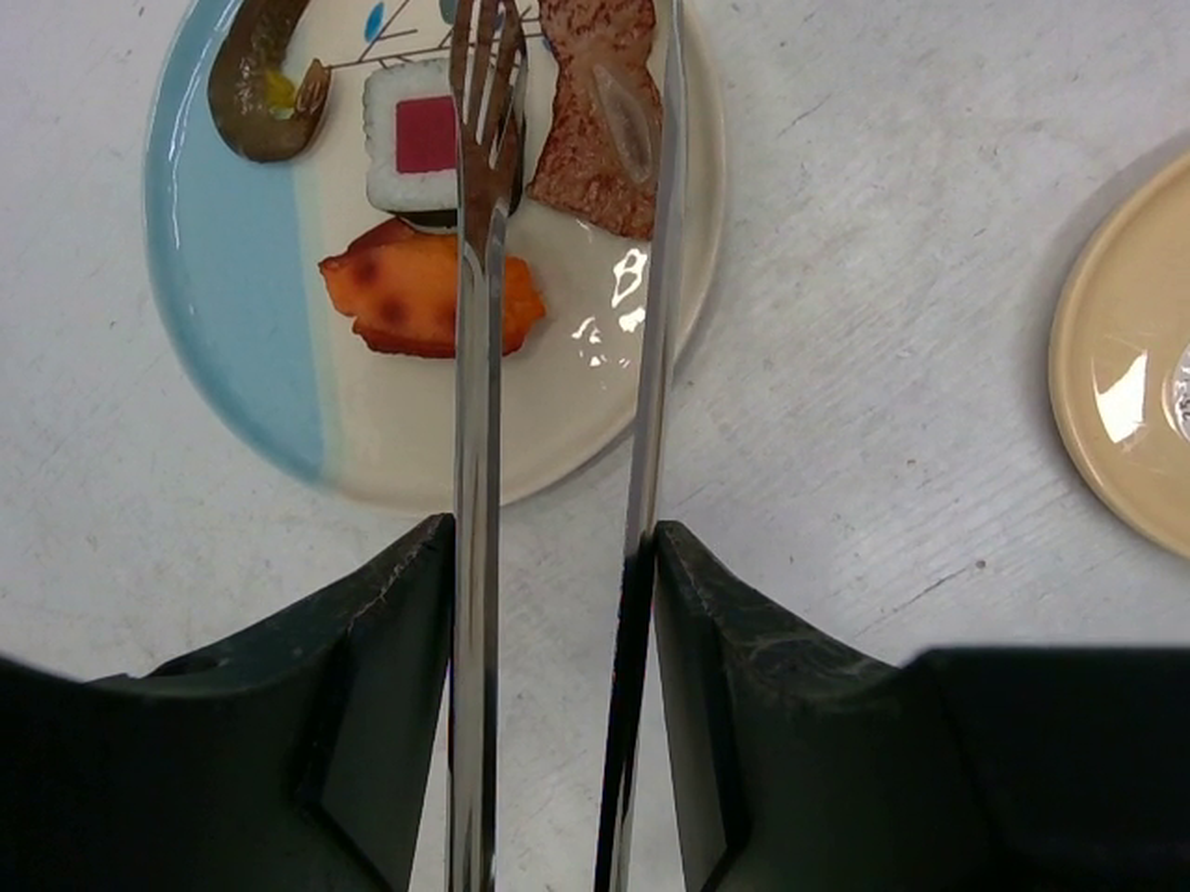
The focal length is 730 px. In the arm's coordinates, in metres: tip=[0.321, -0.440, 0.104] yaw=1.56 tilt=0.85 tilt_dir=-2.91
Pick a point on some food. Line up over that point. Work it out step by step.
Food: at (382, 279)
Where the gripper would land: (636, 488)
Error right in the image ~ -0.075 m
Error up in the image ~ 0.065 m
Image right, in the arm's axes = (cos(yaw), sin(yaw)) = (cos(1.56), sin(1.56)) = (0.011, 1.000)
Image up, in the arm's axes = (-sin(yaw), cos(yaw)) = (-1.000, 0.011)
Move = error right * image right + error up * image up = -0.075 * (0.011, 1.000) + 0.065 * (-1.000, 0.011) = (-0.066, -0.074) m
New position = tip + move = (0.321, -0.440) + (-0.066, -0.074) = (0.255, -0.514) m
Length of the move = sqrt((-0.066)**2 + (-0.074)**2) = 0.099 m
Lined up before the move (within 0.02 m)? 0.099 >= 0.02, so no
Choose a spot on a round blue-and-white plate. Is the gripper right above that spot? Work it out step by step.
Round blue-and-white plate: at (224, 279)
Where the gripper would land: (636, 488)
Error right in the image ~ -0.152 m
Error up in the image ~ 0.071 m
Image right, in the arm's axes = (cos(yaw), sin(yaw)) = (cos(1.56), sin(1.56)) = (0.011, 1.000)
Image up, in the arm's axes = (-sin(yaw), cos(yaw)) = (-1.000, 0.011)
Move = error right * image right + error up * image up = -0.152 * (0.011, 1.000) + 0.071 * (-1.000, 0.011) = (-0.073, -0.151) m
New position = tip + move = (0.321, -0.440) + (-0.073, -0.151) = (0.248, -0.591) m
Length of the move = sqrt((-0.073)**2 + (-0.151)**2) = 0.168 m
Lined up (within 0.02 m)? 0.168 >= 0.02, so no
